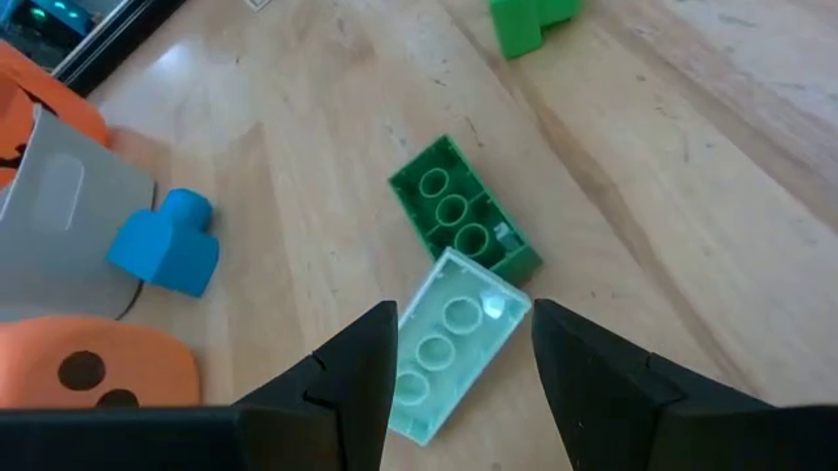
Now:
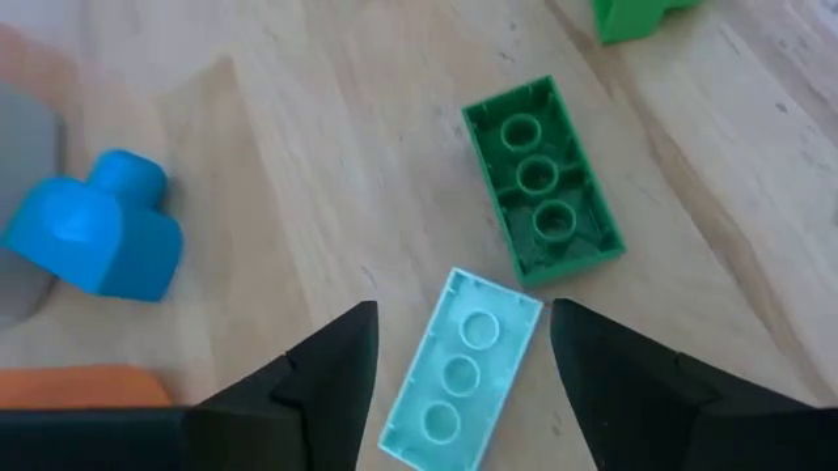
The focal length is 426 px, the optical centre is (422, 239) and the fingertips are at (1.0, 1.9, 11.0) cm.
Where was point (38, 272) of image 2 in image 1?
[131, 279]
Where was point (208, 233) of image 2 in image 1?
[236, 246]
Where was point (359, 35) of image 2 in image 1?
[343, 91]
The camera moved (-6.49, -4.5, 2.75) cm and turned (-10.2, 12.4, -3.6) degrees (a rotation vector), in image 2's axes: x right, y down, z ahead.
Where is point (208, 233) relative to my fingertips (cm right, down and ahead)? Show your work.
Match in image 1: (236, 246)
Lens distortion: small
Corrected for the turn = (236, 246) rotated by (10.2, -12.4, 3.6) degrees = (110, 148)
Parallax in x = 110 - 208 = -98 px
Pixels from centre = 110 - 422 = -312 px
Depth = (focal length * move right - pixels from centre * move ahead) / parallax = (426 * (-6.49) - (-312) * 2.75) / (-98) = (-2764.74 - (-858)) / (-98) = -1906.74 / (-98) = 19.5 cm
Right of the camera = (x - centre x) * depth / focal length = (208 - 422) * 19.5 / 426 = -9.8 cm
Down from the camera = (y - centre y) * depth / focal length = (233 - 239) * 19.5 / 426 = -0.3 cm
Offset = (right, down, depth) - fingertips = (-9.8, -0.3, 19.5) - (1.0, 1.9, 11.0) = (-10.8, -2.2, 8.5) cm
Would closing now pinch that exact spot? no
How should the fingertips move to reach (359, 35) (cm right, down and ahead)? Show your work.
Match in image 1: (343, 91)
Lens distortion: small
Corrected for the turn = (343, 91) rotated by (10.2, -12.4, 3.6) degrees = (244, -24)
Parallax in x = 244 - 359 = -115 px
Pixels from centre = 244 - 422 = -178 px
Depth = (focal length * move right - pixels from centre * move ahead) / parallax = (426 * (-6.49) - (-178) * 2.75) / (-115) = (-2764.74 - (-489.5)) / (-115) = -2275.24 / (-115) = 19.8 cm
Right of the camera = (x - centre x) * depth / focal length = (359 - 422) * 19.8 / 426 = -2.9 cm
Down from the camera = (y - centre y) * depth / focal length = (35 - 239) * 19.8 / 426 = -9.5 cm
Offset = (right, down, depth) - fingertips = (-2.9, -9.5, 19.8) - (1.0, 1.9, 11.0) = (-3.9, -11.4, 8.8) cm
Would closing now pinch that exact spot? no
